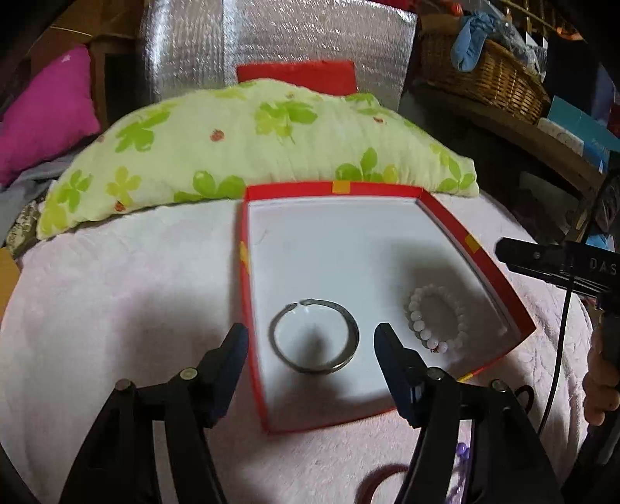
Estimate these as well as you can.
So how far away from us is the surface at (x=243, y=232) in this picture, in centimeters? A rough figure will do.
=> 21 centimeters
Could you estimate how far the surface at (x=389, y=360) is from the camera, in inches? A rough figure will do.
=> 4 inches
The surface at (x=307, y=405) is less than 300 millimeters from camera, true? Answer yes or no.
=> yes
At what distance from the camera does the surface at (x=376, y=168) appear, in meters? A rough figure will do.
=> 0.34 meters
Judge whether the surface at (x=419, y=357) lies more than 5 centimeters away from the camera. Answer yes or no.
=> yes
